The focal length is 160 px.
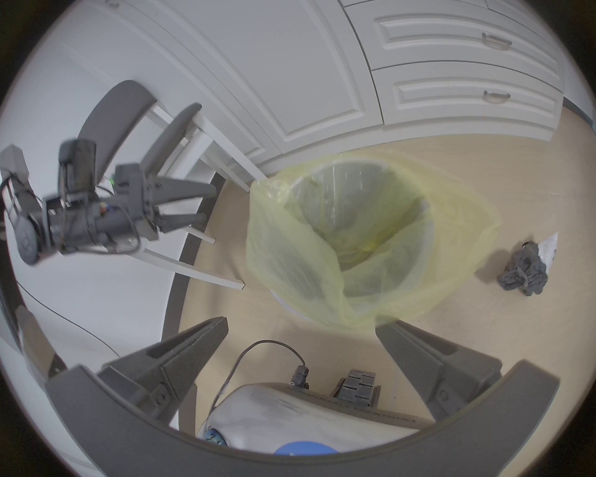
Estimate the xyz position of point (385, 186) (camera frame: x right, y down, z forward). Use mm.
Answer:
(123, -73, 201)

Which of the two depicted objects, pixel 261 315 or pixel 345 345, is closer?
pixel 345 345

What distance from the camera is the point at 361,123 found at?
432 millimetres

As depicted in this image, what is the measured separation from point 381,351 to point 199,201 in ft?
3.604

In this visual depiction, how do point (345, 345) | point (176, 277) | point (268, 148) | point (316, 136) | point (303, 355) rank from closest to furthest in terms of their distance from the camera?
point (345, 345)
point (303, 355)
point (316, 136)
point (268, 148)
point (176, 277)

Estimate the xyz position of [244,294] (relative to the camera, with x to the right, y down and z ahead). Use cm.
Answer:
(-19.2, 20.0, 54.7)

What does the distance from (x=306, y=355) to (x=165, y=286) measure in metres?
0.806

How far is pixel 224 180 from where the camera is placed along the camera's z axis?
1.030m

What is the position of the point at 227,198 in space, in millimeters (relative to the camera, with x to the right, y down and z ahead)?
(-424, -246, 908)

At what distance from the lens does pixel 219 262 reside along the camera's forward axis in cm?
69.8

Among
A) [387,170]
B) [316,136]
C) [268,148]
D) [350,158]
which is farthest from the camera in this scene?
[268,148]

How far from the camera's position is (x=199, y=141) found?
0.932 ft

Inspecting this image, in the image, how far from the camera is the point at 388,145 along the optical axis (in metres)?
0.479

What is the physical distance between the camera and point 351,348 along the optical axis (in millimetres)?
317

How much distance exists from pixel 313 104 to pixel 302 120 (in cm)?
7.2

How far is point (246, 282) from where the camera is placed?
56.3 centimetres

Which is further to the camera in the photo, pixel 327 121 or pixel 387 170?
pixel 327 121

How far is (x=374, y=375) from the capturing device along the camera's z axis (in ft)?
0.734

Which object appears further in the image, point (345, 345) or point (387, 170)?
point (345, 345)

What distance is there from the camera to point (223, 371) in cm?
46.2

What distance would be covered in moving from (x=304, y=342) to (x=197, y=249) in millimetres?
814

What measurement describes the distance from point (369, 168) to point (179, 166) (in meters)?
0.366

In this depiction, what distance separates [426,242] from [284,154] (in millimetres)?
638
